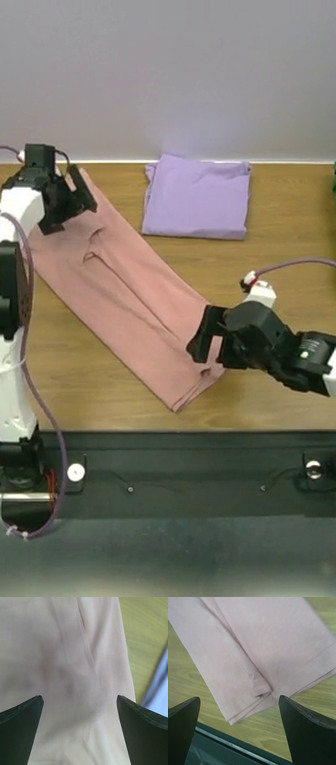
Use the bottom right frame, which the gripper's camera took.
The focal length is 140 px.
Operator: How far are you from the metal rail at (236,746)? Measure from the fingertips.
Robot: 7.1 in
